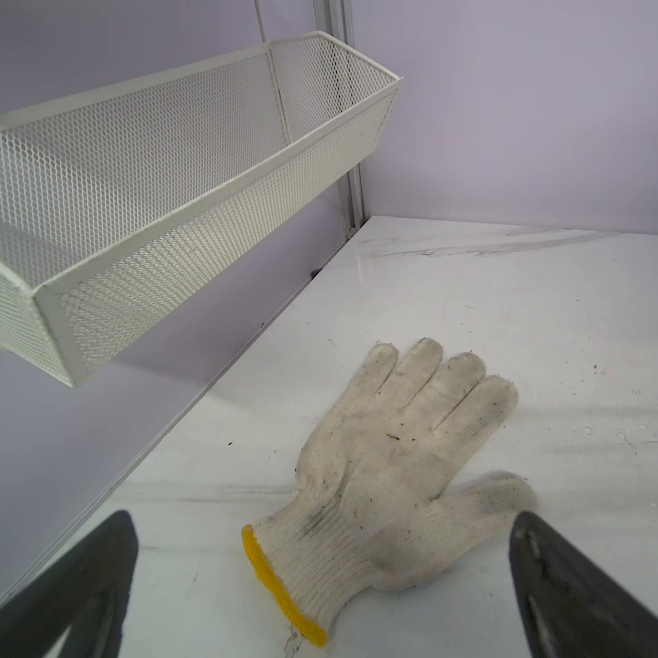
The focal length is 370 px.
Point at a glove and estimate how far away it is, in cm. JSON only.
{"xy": [370, 526], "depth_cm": 22.3}
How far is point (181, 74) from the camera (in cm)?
29.5
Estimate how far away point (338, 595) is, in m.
0.200
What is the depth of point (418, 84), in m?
0.476
